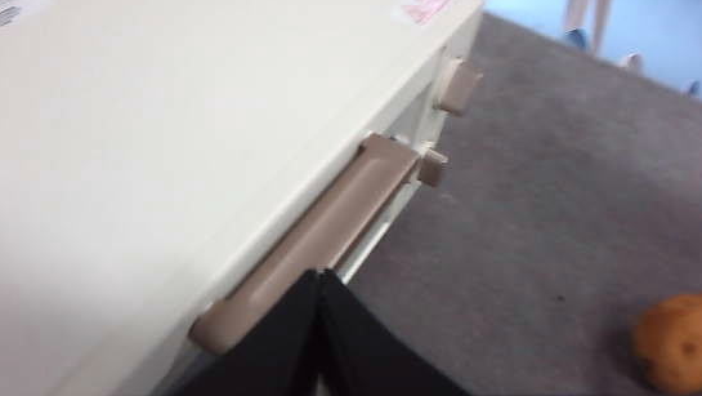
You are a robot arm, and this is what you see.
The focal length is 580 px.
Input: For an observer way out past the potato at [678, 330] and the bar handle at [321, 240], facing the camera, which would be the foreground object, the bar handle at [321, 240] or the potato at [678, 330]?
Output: the potato
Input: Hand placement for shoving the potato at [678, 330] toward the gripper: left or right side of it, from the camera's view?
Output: right
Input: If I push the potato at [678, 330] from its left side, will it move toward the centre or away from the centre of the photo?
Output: away from the centre
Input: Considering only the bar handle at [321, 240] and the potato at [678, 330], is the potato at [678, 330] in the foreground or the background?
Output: the background
